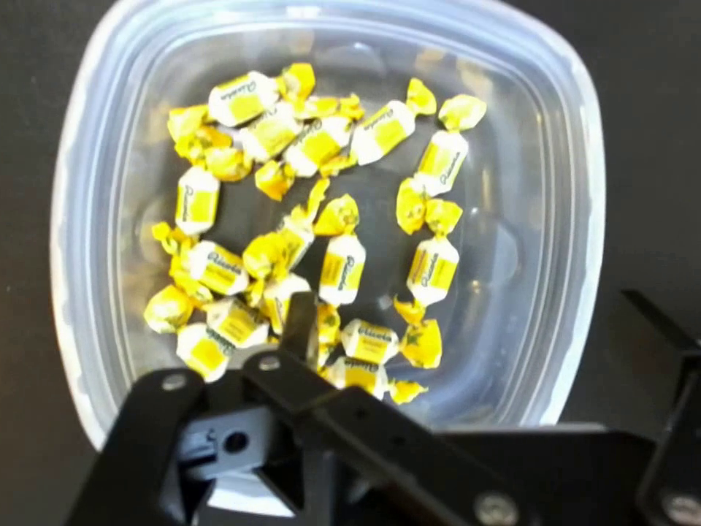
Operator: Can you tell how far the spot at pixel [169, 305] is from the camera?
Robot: 0.206 m
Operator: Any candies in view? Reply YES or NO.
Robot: YES
